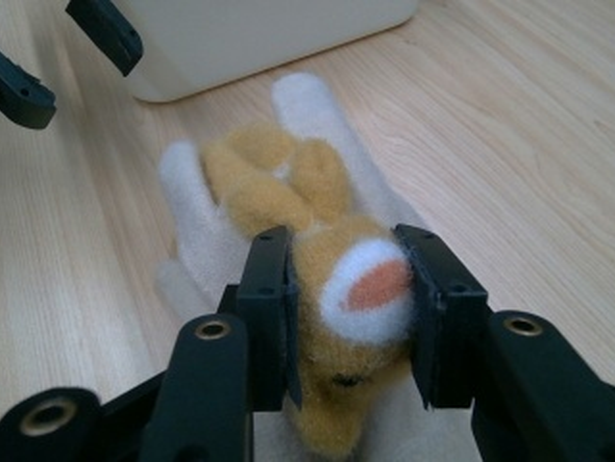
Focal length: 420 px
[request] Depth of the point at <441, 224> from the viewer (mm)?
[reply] Approximately 254 mm
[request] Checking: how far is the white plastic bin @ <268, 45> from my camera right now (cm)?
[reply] Approximately 31.7 cm
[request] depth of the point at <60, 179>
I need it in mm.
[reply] Approximately 276 mm
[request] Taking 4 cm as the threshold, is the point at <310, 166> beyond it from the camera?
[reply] Yes
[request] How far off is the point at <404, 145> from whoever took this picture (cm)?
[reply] Approximately 29.0 cm
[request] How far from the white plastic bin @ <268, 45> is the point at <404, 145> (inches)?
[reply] Approximately 5.1 in
